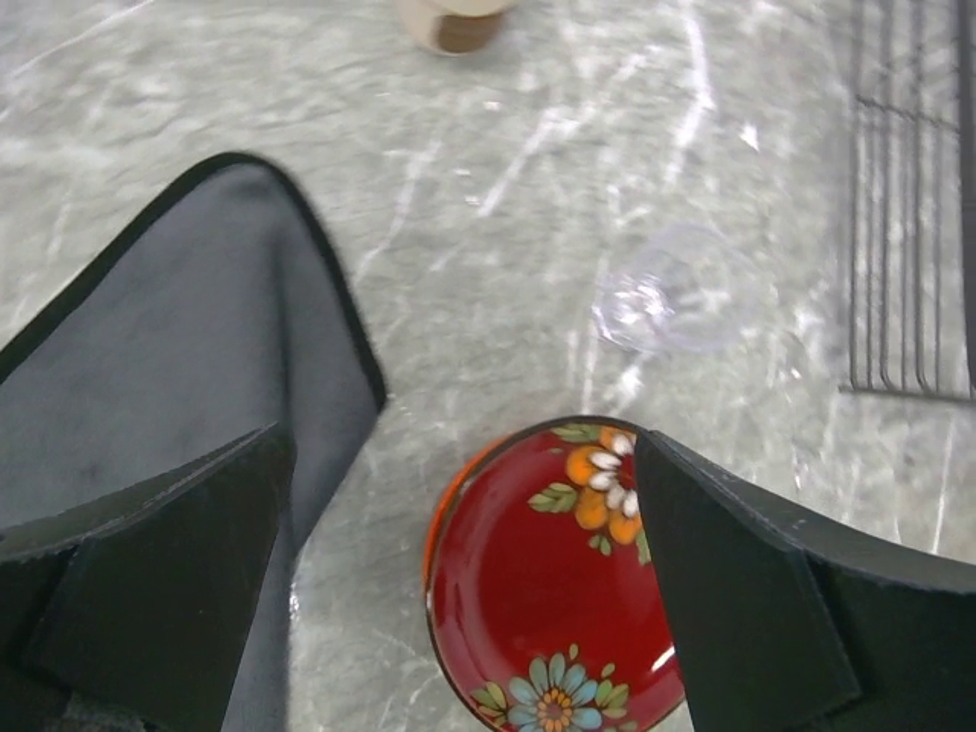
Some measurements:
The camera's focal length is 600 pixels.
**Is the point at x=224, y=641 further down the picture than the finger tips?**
Yes.

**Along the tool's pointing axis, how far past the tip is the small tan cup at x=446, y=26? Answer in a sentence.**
The forward distance from the fingertips along the gripper's pointing direction to the small tan cup at x=446, y=26 is 25.9 centimetres.

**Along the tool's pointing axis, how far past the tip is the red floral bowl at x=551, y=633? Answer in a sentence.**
The forward distance from the fingertips along the gripper's pointing direction to the red floral bowl at x=551, y=633 is 0.7 centimetres.

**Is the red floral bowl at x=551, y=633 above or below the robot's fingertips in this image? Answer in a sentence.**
The red floral bowl at x=551, y=633 appears below the robot's fingertips in the image.

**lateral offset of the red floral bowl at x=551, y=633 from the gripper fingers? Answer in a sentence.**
The side-to-side move that centers the gripper on the red floral bowl at x=551, y=633 is 3.9 centimetres to the right.

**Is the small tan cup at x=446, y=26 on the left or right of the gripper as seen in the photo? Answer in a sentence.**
To reach the small tan cup at x=446, y=26, the hand has to go left.

